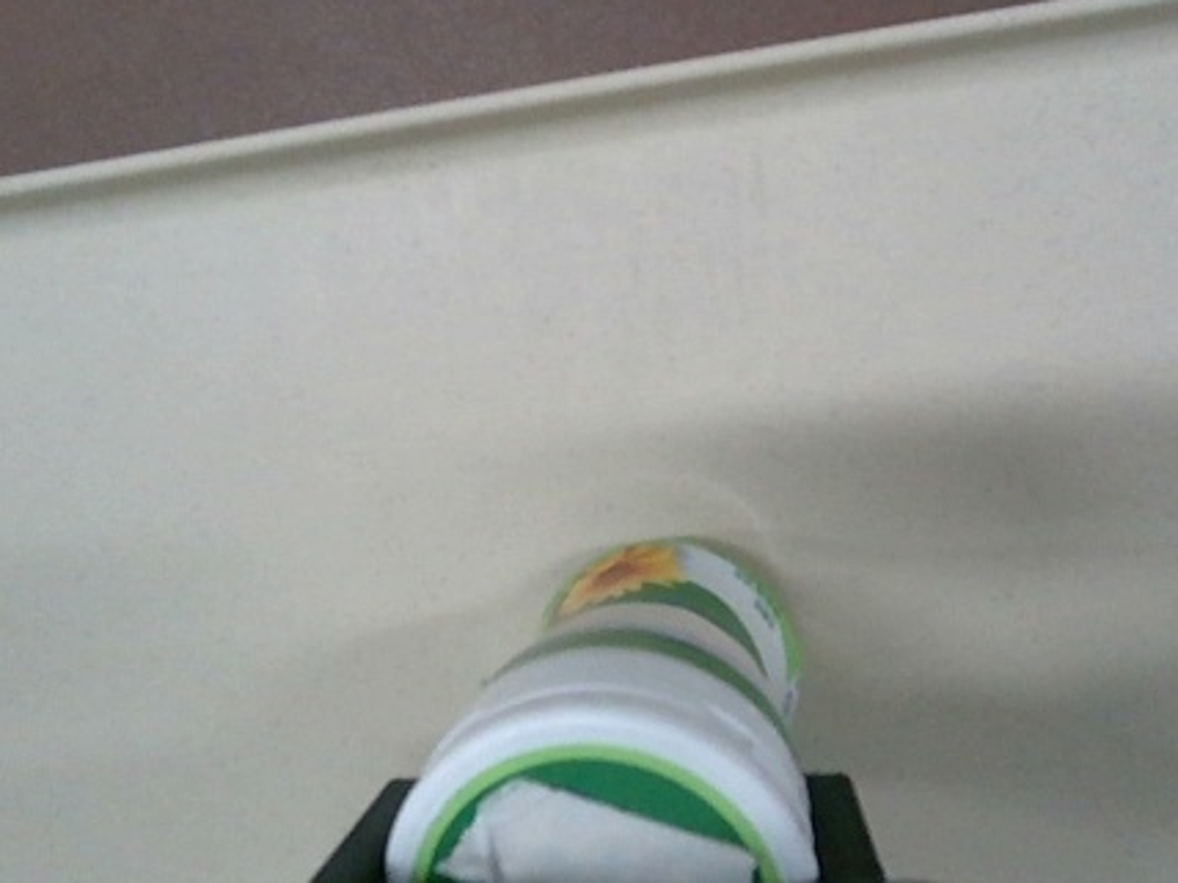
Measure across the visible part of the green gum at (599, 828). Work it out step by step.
Actual size ≈ 4.9 cm
Opposite edges: (386, 850), (811, 808)
Size in pixels = √((811 − 386)² + (850 − 808)²) = 427 px
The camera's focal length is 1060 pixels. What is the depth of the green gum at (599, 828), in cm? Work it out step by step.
Depth = focal length × actual size / size in pixels = 1060 × 4.9 / 427 = 12.2 cm
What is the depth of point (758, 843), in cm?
11.6
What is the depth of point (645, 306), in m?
0.20
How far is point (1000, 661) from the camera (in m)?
0.21
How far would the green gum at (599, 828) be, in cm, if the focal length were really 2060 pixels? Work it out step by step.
Depth = focal length × actual size / size in pixels = 2060 × 4.9 / 427 = 23.6 cm
